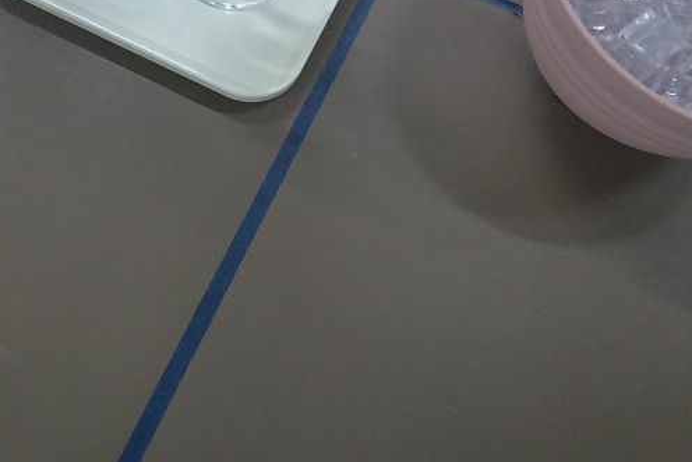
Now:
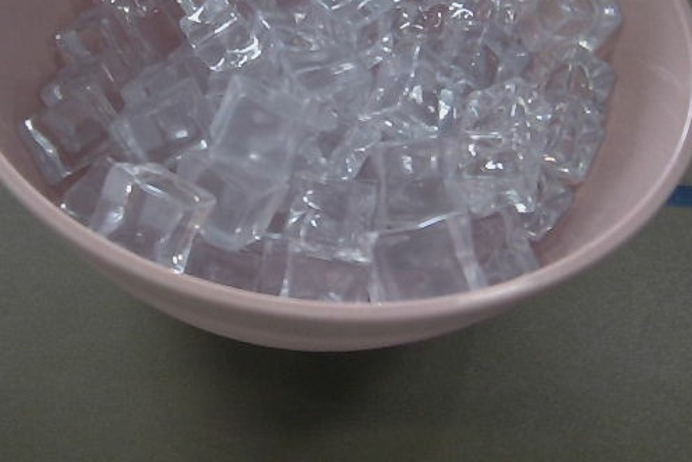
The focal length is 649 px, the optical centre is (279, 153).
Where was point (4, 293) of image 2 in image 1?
[457, 76]
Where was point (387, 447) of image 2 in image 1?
[635, 211]
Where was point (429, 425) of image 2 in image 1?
[658, 209]
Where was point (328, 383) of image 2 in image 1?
[613, 174]
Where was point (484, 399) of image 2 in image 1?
[689, 209]
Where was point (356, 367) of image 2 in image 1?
[628, 172]
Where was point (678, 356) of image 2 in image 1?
out of view
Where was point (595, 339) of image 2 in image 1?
out of view
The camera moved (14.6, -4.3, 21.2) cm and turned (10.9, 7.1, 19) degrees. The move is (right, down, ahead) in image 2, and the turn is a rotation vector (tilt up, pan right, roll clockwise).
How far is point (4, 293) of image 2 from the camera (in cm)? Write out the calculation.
In image 1: (457, 76)
Lens distortion: small
Corrected for the turn = (457, 76) rotated by (-10.9, -7.1, -19) degrees = (359, 159)
Parallax in x = 359 - 4 = 355 px
Pixels from centre = 359 - 279 = 80 px
Depth = (focal length · move right - pixels from centre · move ahead) / parallax = (649 · 14.6 - 80 · 21.2) / 355 = (9475.4 - 1696) / 355 = 7779.4 / 355 = 21.9 cm
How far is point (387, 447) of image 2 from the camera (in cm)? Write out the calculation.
In image 1: (635, 211)
Lens distortion: small
Corrected for the turn = (635, 211) rotated by (-10.9, -7.1, -19) degrees = (562, 226)
Parallax in y = 226 - 447 = -221 px
Pixels from centre = 226 - 153 = 73 px
Depth = (focal length · move down - pixels from centre · move ahead) / parallax = (649 · (-4.3) - 73 · 21.2) / (-221) = (-2790.7 - 1547.6) / (-221) = -4338.3 / (-221) = 19.6 cm
